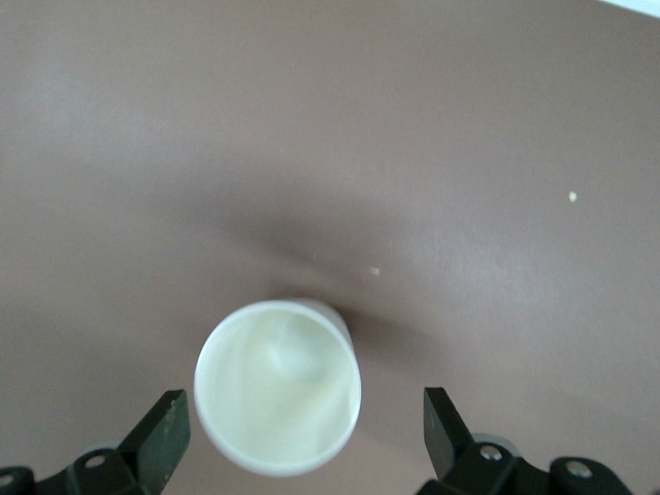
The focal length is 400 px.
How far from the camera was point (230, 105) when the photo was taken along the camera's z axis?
0.262m

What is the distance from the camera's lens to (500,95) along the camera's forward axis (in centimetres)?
24.2

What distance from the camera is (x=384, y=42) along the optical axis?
0.249 m

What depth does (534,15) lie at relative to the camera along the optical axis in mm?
238

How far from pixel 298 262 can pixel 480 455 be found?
17.3 cm

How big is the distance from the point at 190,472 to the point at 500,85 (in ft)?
1.059

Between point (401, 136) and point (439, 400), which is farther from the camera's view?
point (401, 136)

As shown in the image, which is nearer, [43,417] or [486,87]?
[486,87]

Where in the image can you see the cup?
(278, 401)

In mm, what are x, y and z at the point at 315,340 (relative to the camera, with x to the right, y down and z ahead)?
(-11, 58, 254)

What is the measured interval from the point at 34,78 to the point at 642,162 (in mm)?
401

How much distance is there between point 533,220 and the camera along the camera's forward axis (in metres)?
0.241

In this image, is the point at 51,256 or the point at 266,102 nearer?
the point at 266,102

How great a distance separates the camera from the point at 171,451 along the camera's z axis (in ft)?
0.433

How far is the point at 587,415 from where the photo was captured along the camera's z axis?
0.239 m

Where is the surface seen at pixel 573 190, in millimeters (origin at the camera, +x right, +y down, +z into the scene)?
(145, -35, 237)

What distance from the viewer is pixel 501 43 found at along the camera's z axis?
24.1 cm

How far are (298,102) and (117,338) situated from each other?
0.202m
